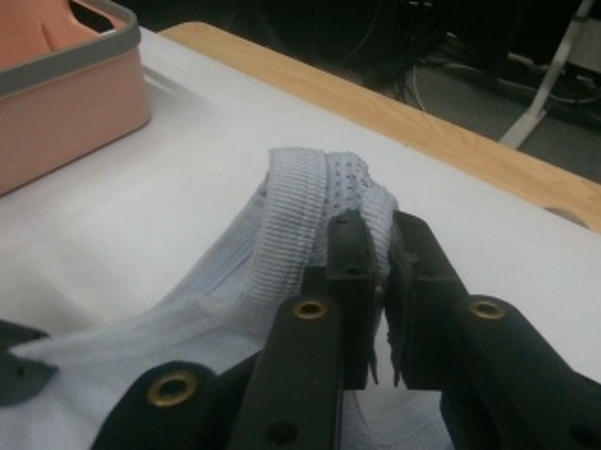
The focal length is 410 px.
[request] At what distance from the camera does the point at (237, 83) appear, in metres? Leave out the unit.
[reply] 0.441
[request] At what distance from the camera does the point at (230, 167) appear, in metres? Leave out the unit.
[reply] 0.345
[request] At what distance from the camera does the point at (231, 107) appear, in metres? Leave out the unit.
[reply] 0.407
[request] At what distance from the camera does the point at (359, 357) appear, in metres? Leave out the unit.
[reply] 0.080
